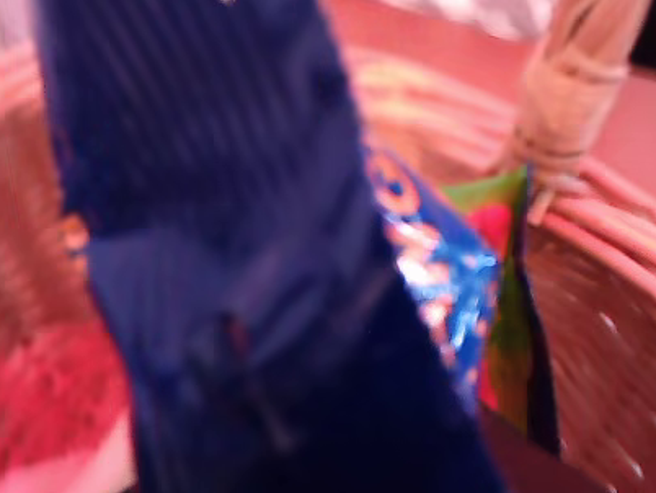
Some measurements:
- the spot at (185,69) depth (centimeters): 7
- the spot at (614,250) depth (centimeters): 15
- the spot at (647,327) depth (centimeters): 14
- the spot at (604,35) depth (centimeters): 13
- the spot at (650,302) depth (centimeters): 13
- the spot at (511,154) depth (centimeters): 16
